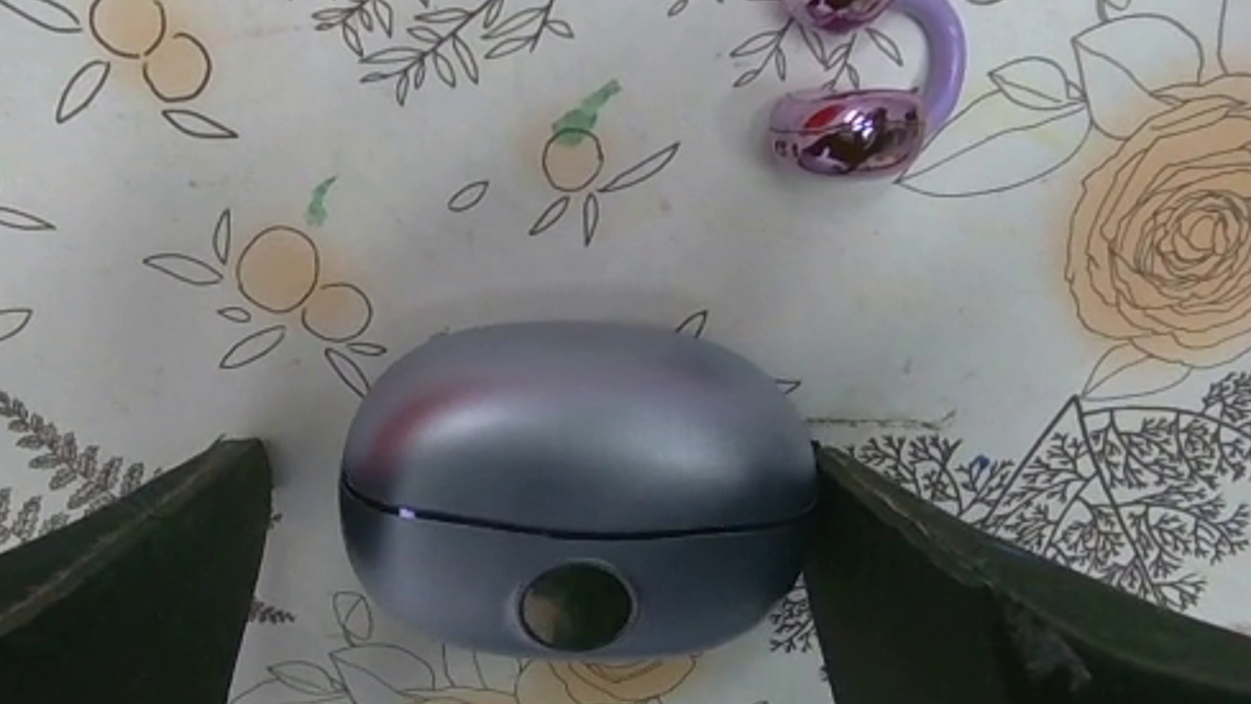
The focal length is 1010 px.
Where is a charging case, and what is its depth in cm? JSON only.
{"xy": [564, 490], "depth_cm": 12.2}
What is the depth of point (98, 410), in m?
0.147
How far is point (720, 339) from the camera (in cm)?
14.4
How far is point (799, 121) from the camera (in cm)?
11.7
